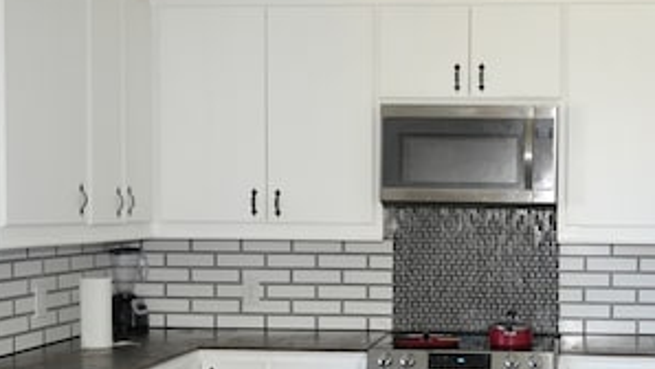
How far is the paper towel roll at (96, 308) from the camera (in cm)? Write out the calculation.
Opposite edges: (96, 276), (96, 350)
True size ≈ 28.9 cm
Apparent size = 350 - 276 = 74 px
Focal length ≈ 970 px
Depth = focal length · true size / apparent size = 970 · 28.9 / 74 = 378.8 cm
